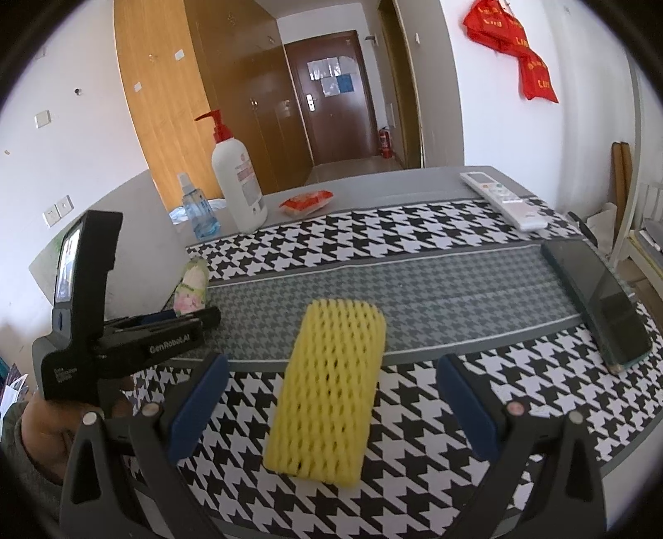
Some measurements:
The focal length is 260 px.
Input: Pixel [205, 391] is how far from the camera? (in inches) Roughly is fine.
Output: Around 3 inches.
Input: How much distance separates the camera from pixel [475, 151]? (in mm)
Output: Roughly 1005 millimetres from the viewpoint.
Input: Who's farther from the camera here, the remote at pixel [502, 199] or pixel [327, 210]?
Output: Pixel [327, 210] is further away.
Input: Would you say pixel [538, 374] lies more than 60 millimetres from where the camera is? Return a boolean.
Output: true
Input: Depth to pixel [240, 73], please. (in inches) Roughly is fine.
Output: It's about 52 inches away.
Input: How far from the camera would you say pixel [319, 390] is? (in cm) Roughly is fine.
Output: Pixel [319, 390] sits about 12 centimetres away.
